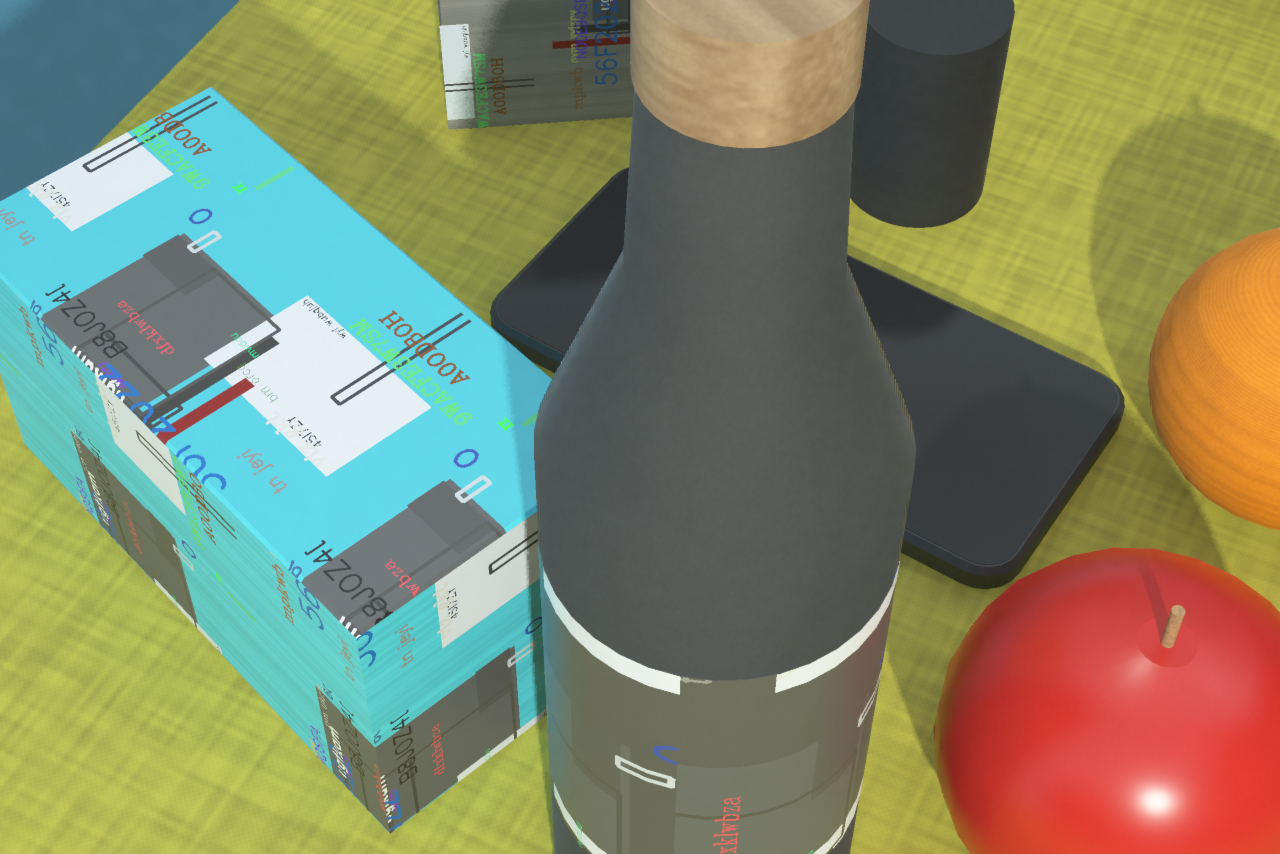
[request] What distance separates the bottle seen at (723, 459) from the camera? A rough figure will do.
[reply] Its depth is about 305 mm.
[request] Is the box seen at (288, 441) less than 590 mm from the camera? (Y/N)
[reply] Y.
[request] Of the surface at (820, 134) and the cylinder seen at (927, 107), is the latter farther from the camera? (Y/N)
[reply] Y.
[request] From this vantage point, how far off is the surface at (258, 309)? A rough figure will do.
[reply] Depth: 440 mm.
[request] I'd like the distance from the camera to the surface at (189, 504). A rough figure will do.
[reply] Approximately 427 mm.
[request] What depth would a depth sensor at the camera report for the surface at (828, 686)? A rough figure will do.
[reply] It's about 347 mm away.
